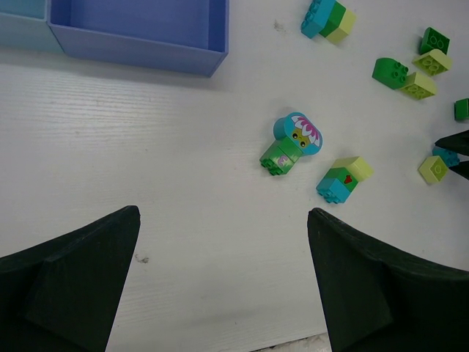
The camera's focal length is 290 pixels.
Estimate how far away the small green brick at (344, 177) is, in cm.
39.3
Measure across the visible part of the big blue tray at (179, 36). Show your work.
True size ≈ 16.4 cm
Opposite edges: (58, 38), (227, 38)
Size in the image = 227 - 58 = 169 px
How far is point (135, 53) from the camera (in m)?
0.300
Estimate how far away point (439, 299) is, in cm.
5.4
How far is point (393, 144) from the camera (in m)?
0.453
